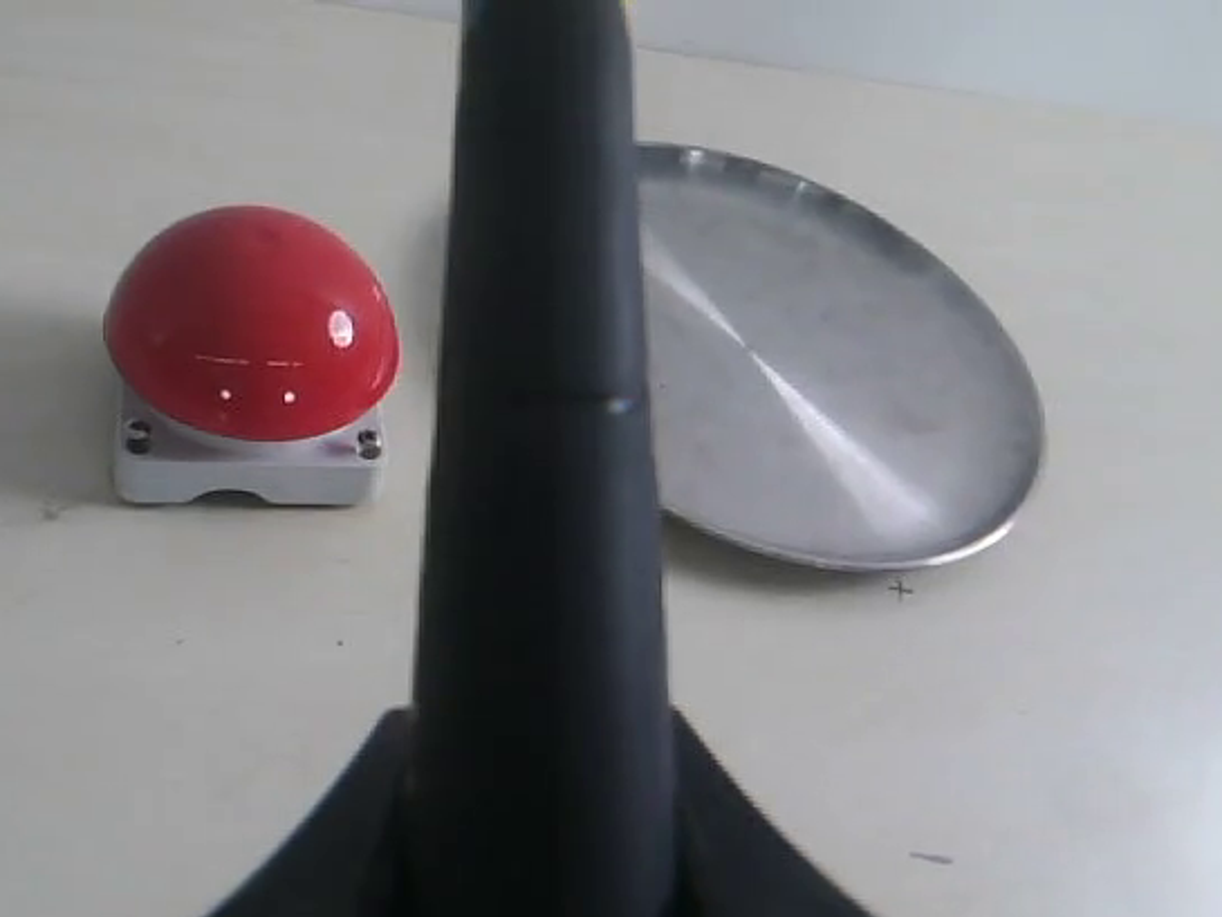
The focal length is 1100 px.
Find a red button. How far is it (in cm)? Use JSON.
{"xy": [247, 319], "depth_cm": 33.7}
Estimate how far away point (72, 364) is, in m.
0.39
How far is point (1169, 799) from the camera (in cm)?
38.5
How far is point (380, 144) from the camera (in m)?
0.53
